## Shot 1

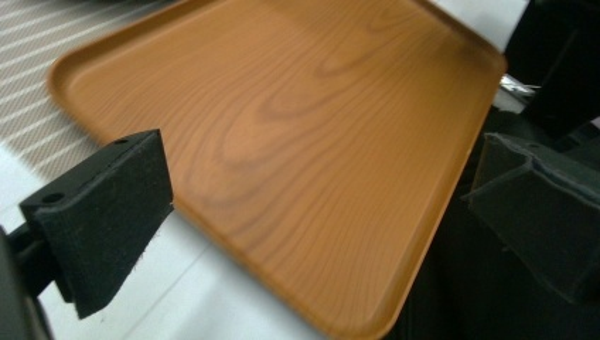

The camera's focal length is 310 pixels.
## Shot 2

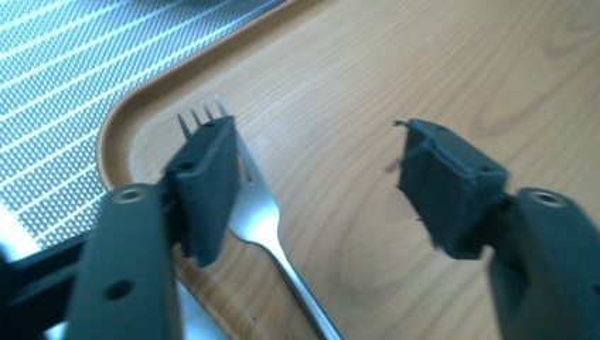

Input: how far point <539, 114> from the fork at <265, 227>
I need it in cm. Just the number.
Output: 18.9
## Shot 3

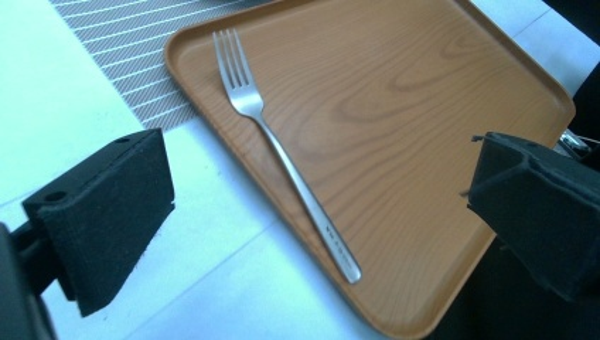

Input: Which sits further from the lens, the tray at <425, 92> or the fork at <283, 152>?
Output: tray
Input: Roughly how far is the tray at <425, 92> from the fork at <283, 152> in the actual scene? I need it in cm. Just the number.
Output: 16.7
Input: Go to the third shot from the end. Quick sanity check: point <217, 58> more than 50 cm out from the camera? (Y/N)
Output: N
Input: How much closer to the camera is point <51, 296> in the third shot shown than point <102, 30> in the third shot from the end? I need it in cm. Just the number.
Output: 8.6
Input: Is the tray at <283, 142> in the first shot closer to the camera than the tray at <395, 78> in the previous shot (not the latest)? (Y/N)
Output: N
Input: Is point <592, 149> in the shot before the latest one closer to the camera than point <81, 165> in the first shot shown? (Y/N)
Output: N
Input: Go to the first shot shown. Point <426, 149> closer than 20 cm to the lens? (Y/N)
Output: N
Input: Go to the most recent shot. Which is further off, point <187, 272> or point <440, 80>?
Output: point <440, 80>
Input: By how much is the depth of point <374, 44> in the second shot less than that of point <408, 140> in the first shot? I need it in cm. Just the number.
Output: 8.5
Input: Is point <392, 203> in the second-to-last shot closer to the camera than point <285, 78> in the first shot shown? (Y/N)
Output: Y
